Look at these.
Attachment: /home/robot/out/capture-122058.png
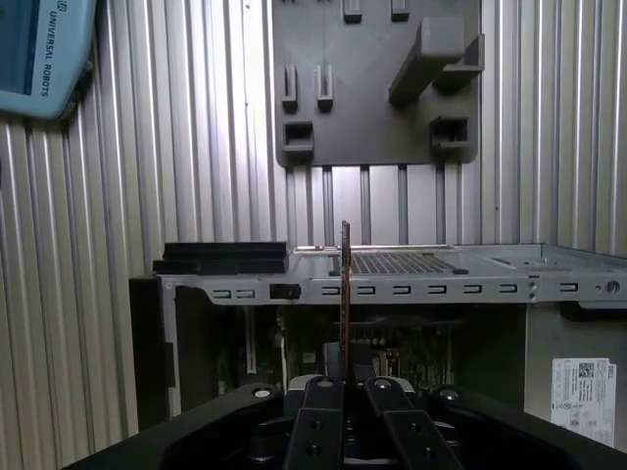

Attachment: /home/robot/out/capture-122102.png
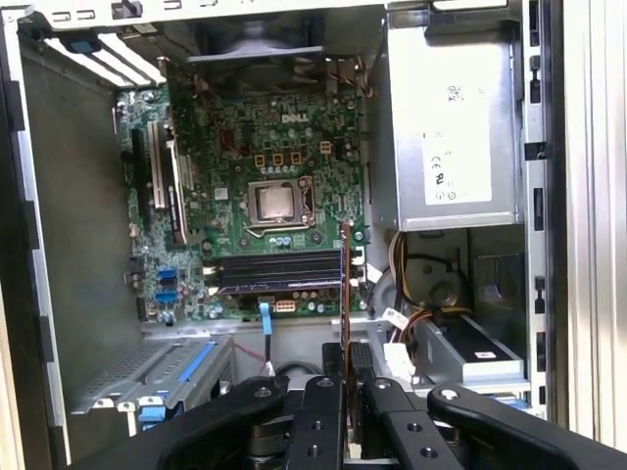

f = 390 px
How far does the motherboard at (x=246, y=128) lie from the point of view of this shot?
Around 39.0 cm

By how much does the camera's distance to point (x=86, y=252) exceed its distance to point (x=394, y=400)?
Around 22.5 cm

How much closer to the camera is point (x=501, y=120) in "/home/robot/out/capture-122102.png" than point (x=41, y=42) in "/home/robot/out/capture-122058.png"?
12.2 cm

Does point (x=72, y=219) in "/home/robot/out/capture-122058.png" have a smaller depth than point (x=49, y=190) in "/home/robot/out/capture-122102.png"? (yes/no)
No

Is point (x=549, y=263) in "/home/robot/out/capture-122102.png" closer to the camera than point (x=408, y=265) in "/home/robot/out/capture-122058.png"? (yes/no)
Yes

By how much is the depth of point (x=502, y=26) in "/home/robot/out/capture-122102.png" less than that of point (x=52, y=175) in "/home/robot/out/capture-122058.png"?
17.6 cm

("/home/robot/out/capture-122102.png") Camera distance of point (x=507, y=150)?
Around 24.7 cm

